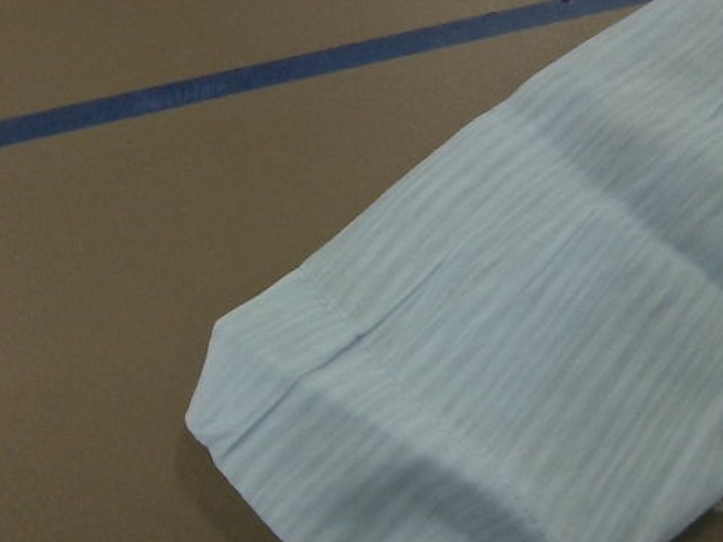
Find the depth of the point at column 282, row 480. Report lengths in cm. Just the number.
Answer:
17.1
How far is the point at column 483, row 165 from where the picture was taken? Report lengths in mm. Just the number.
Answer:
208
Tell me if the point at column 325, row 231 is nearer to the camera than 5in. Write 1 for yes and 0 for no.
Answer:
0
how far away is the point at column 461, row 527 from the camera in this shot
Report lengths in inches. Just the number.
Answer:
6.5
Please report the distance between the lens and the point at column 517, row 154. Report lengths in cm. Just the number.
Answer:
21.0
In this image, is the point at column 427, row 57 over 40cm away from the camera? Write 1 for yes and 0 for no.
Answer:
0
